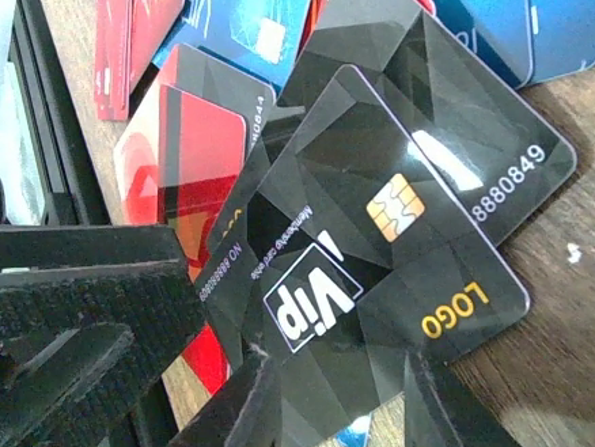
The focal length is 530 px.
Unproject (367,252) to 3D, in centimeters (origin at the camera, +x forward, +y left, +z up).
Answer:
(10.1, -1.4, -0.5)

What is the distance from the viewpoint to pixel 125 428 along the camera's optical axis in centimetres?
22.5

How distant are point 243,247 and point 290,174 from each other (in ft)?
0.09

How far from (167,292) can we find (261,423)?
3.6 centimetres

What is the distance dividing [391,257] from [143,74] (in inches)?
5.32

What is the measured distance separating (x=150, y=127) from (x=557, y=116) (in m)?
0.14

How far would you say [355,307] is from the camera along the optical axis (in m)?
0.11

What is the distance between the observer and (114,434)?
0.22 m

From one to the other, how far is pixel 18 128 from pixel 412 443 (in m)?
0.40

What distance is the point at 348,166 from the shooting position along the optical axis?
102mm

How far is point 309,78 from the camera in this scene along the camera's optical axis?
0.11 m

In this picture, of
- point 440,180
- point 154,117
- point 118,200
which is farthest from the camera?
point 118,200

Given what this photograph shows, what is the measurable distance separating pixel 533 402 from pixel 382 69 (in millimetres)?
60

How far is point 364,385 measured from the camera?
0.11m

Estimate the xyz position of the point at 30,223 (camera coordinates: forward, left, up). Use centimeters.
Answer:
(35.6, 17.3, 0.0)

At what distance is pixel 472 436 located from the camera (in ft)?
0.21

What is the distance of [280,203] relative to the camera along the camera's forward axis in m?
0.12

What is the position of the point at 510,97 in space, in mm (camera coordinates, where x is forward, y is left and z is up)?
(76, -32, 19)

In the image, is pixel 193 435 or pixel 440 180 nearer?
pixel 193 435

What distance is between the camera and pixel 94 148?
0.26 meters

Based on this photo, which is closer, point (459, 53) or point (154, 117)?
point (459, 53)

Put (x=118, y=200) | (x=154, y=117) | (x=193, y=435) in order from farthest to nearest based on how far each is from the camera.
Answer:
(x=118, y=200)
(x=154, y=117)
(x=193, y=435)

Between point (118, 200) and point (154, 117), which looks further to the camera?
point (118, 200)
